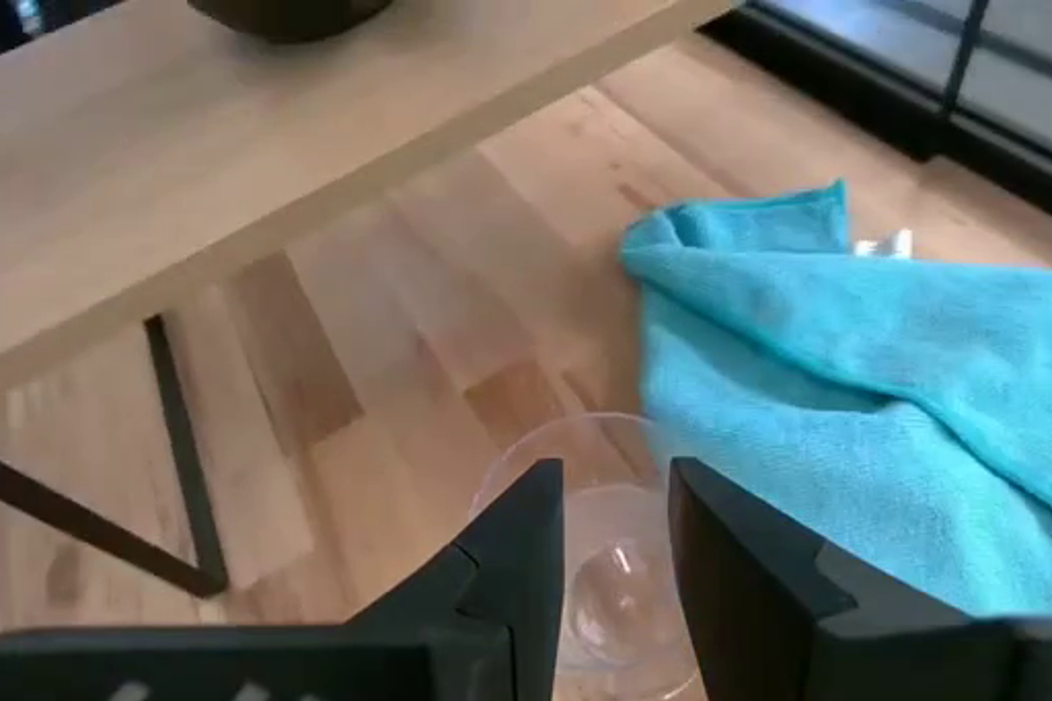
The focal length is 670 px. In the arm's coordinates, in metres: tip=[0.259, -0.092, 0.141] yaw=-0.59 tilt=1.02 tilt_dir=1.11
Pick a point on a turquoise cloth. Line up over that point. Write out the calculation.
Turquoise cloth: pixel (952, 408)
Going straight down, the gripper lands at: (684, 686)
Offset right in the image ~ 0.107 m
Offset up in the image ~ 0.083 m
Image right, in the arm's axes = (cos(yaw), sin(yaw)) = (cos(-0.59), sin(-0.59)) = (0.831, -0.556)
Image up, in the arm's axes = (-sin(yaw), cos(yaw)) = (0.556, 0.831)
Move = offset right * image right + offset up * image up = 0.107 * (0.831, -0.556) + 0.083 * (0.556, 0.831) = (0.135, 0.009) m
New position = tip + move = (0.259, -0.092) + (0.135, 0.009) = (0.394, -0.083) m
Length of the move = sqrt(0.135**2 + 0.009**2) = 0.135 m
Lined up before moving (within 0.02 m)? 0.135 >= 0.02, so no
